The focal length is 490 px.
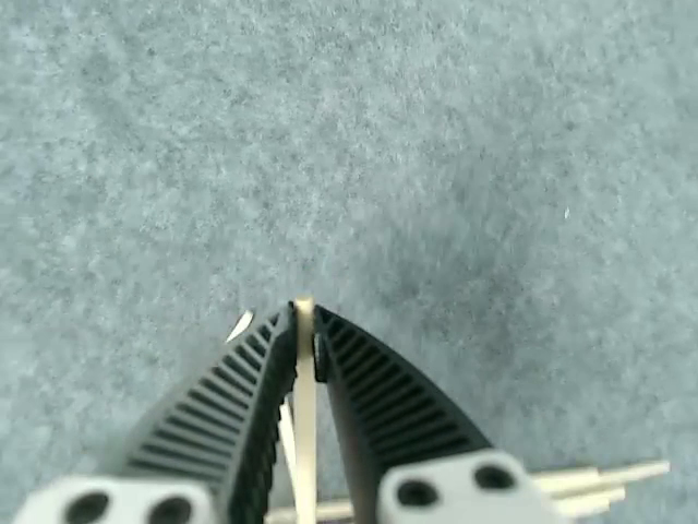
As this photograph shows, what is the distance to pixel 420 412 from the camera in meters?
0.09

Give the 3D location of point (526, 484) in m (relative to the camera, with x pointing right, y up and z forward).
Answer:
(0.027, -0.033, 0.072)

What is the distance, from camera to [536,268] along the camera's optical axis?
257mm

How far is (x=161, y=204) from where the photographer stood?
225 mm

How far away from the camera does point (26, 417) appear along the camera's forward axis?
22.7 centimetres

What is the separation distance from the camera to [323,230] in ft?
0.77

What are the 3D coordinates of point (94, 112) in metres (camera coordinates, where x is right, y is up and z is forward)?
(-0.107, 0.063, 0.217)

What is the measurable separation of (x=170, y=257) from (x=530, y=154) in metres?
0.18

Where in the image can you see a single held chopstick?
(303, 415)

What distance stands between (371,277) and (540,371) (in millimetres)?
109

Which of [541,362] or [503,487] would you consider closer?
[503,487]

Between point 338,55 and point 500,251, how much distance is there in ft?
0.41

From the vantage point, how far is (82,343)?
229 millimetres

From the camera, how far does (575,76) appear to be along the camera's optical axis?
0.24 metres

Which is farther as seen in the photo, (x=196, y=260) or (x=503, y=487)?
(x=196, y=260)

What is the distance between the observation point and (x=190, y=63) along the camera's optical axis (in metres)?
0.22

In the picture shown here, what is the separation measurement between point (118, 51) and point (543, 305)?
0.24m

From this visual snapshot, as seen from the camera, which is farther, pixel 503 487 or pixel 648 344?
pixel 648 344
